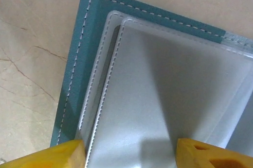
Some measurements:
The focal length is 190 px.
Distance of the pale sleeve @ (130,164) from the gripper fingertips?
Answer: The gap is 1.5 centimetres.
